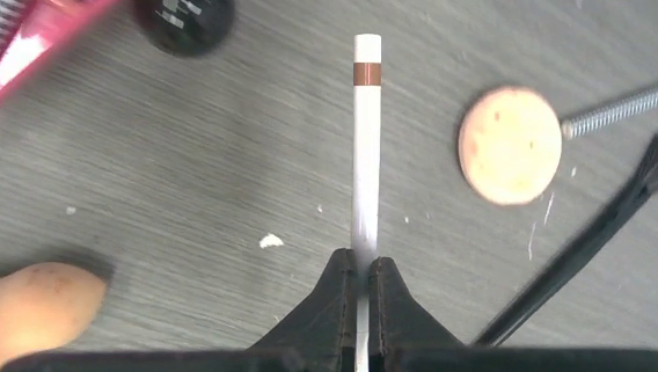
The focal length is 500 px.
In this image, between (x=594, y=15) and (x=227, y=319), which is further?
(x=594, y=15)

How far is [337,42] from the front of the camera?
233 mm

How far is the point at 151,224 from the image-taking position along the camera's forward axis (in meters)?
0.222

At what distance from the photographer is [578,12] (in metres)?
0.261

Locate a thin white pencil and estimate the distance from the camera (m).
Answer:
(366,143), 0.130 m

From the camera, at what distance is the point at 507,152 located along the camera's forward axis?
0.247 metres

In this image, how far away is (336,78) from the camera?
23.4cm

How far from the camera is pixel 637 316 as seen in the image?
29.4cm

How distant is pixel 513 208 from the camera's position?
26.4cm

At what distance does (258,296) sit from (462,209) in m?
0.112

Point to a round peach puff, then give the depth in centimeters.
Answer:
(510,145), 24.7 centimeters

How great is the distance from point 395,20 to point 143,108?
0.393 feet

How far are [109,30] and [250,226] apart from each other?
3.87 inches

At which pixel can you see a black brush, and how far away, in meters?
(597,241), 0.276 meters

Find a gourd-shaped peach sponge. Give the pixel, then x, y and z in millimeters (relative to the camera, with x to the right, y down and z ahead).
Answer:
[6,316], at (-113, 46, 184)

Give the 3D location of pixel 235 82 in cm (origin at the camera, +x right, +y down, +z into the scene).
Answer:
(-4.0, -4.5, 22.4)

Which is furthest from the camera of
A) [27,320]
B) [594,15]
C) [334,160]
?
[594,15]

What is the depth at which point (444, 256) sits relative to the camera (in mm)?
257

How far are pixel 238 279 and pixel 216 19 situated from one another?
0.402 feet

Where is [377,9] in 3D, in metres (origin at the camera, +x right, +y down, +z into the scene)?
(0.023, -0.082, 0.235)

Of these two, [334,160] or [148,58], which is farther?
[334,160]
